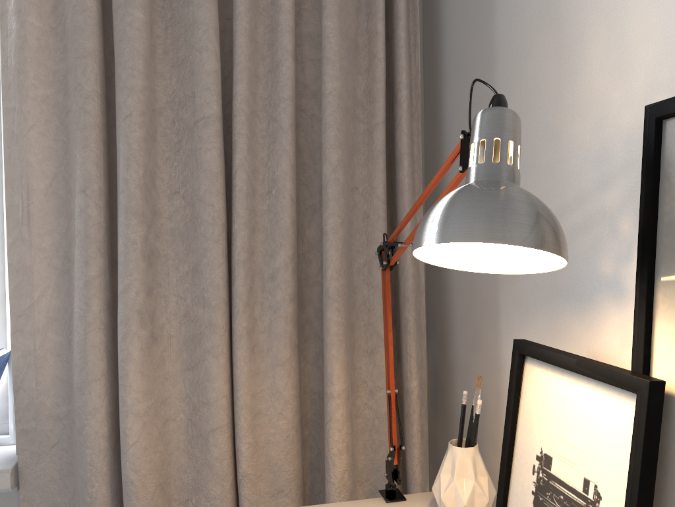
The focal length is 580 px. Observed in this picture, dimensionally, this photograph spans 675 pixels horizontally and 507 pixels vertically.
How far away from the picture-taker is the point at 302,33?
4.17ft

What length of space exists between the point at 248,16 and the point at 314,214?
425mm

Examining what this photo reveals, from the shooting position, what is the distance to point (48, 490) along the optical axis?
1154 millimetres

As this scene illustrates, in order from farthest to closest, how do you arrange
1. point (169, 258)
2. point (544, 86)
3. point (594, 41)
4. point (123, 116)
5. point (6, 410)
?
point (6, 410), point (169, 258), point (123, 116), point (544, 86), point (594, 41)

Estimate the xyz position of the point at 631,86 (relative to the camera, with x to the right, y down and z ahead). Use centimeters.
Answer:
(36, -20, 72)

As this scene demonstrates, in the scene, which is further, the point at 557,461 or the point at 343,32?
the point at 343,32

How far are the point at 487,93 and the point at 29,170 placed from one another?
0.88 m

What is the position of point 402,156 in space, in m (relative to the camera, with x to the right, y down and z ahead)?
(0.14, -0.20, 1.23)

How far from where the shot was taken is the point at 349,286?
120cm

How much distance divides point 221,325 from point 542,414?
2.10ft

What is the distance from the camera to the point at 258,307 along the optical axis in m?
1.19

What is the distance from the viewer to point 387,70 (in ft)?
4.29

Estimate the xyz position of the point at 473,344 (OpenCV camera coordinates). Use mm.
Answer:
(271, 184, 1162)

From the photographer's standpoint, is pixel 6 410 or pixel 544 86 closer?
pixel 544 86

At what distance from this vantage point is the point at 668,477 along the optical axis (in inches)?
22.8

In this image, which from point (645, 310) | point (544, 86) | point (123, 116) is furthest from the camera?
point (123, 116)

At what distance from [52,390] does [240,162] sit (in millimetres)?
579

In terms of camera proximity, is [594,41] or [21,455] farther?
[21,455]

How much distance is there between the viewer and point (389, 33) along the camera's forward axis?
1.30 meters

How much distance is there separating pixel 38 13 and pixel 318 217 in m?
0.67

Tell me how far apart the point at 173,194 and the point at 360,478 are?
27.4 inches

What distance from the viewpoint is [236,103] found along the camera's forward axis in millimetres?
1172

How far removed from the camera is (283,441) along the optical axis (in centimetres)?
118
